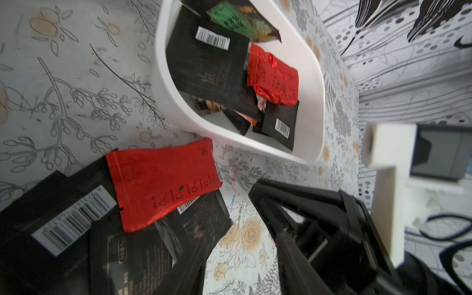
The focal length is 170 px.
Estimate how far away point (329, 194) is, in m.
0.15
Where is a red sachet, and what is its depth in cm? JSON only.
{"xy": [161, 177], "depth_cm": 13.2}
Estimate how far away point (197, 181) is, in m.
0.15
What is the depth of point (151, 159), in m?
0.13
